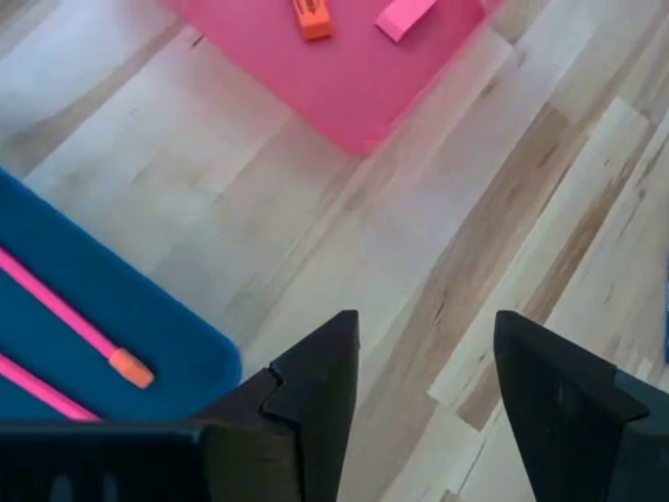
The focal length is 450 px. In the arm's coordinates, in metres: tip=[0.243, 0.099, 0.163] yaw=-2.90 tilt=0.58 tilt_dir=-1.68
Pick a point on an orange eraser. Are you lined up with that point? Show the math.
Orange eraser: at (126, 363)
Going straight down, the gripper lands at: (348, 341)
Error right in the image: about -0.123 m
Error up in the image: about -0.012 m
Image right, in the arm's axes = (cos(yaw), sin(yaw)) = (cos(-2.90), sin(-2.90)) = (-0.971, -0.239)
Image up, in the arm's axes = (-sin(yaw), cos(yaw)) = (0.239, -0.971)
Move = error right * image right + error up * image up = -0.123 * (-0.971, -0.239) + (-0.012) * (0.239, -0.971) = (0.117, 0.041) m
Target = tip + move = (0.243, 0.099) + (0.117, 0.041) = (0.360, 0.140) m
Distance to move = sqrt(0.117^2 + 0.041^2) = 0.124 m
Lined up (within 0.02 m)? 0.124 >= 0.02, so no
